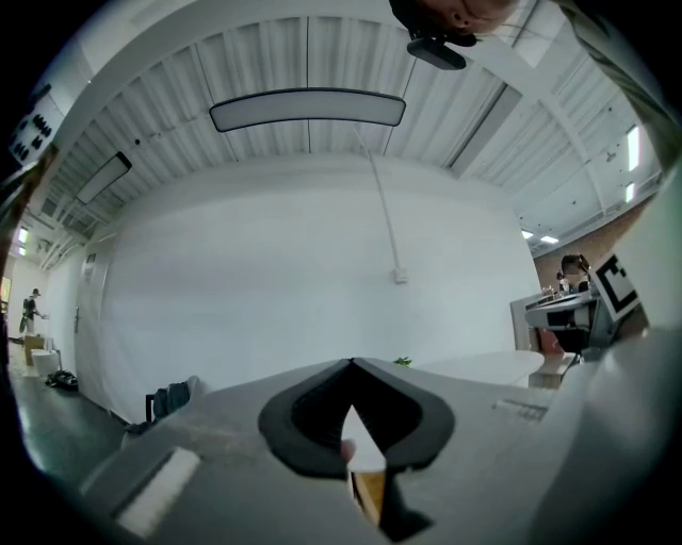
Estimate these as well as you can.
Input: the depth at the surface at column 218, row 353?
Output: 73.7 centimetres
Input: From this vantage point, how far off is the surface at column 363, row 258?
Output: 99.5 centimetres
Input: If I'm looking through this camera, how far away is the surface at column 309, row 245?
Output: 98.2 centimetres
